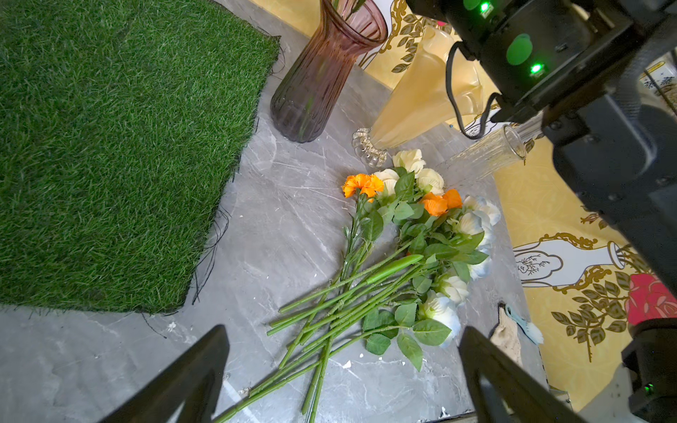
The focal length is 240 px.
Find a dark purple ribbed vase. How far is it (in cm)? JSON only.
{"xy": [349, 32], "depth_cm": 27.3}
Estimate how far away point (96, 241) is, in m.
0.245
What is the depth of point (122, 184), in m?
0.273
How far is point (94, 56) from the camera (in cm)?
30.0
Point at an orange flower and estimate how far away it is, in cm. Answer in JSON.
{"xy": [433, 201], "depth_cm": 51.5}
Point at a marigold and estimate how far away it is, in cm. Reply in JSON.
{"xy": [365, 182], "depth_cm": 42.7}
